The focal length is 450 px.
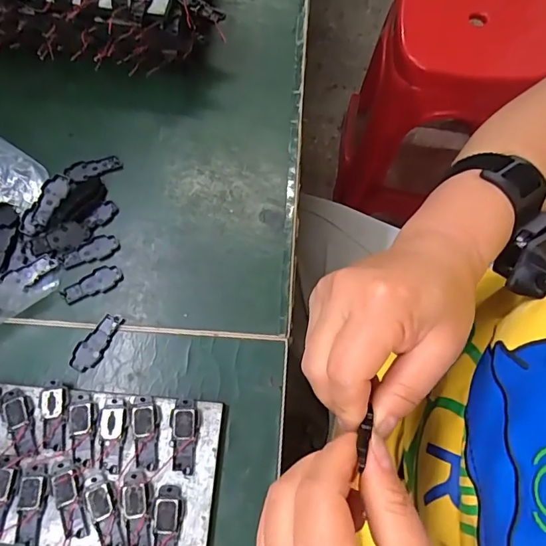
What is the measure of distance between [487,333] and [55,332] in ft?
0.90

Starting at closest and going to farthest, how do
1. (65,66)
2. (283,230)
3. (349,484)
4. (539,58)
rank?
1. (349,484)
2. (283,230)
3. (65,66)
4. (539,58)

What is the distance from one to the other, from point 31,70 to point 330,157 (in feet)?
3.09

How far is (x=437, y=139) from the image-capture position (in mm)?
1216

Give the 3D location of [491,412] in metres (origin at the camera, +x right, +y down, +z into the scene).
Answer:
(0.113, 0.072, 0.230)

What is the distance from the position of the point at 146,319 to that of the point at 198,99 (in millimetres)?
180

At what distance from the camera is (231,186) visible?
12.39 inches

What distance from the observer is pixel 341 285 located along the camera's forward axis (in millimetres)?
219

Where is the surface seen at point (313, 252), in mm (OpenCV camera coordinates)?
(46, -23, 515)

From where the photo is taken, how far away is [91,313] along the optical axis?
0.28 meters

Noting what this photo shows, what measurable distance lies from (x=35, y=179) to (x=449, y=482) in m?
0.33

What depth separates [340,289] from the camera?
21.9 cm

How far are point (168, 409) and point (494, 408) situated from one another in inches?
6.90

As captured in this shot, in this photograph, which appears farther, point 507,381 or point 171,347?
point 171,347

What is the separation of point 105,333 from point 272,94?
0.700 ft

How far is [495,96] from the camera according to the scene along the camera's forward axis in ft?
2.44

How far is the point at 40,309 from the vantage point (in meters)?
0.28

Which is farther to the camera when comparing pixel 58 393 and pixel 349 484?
pixel 58 393

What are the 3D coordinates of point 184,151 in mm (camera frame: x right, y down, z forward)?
(-65, -89, 328)

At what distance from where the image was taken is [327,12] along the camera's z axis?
1.38 meters

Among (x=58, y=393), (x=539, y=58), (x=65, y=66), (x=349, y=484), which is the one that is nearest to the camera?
(x=349, y=484)

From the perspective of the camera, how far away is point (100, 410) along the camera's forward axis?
0.25 metres

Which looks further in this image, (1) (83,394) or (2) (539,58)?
(2) (539,58)
